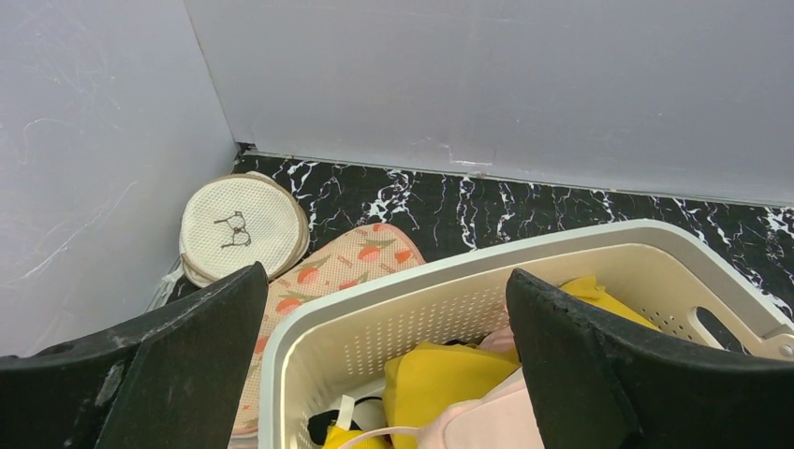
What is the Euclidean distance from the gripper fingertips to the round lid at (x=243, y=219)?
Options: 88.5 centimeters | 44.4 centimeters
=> 44.4 centimeters
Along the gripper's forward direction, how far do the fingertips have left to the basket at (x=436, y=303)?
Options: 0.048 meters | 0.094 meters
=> 0.094 meters
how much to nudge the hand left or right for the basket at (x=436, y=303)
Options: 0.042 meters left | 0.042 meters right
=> 0.042 meters right
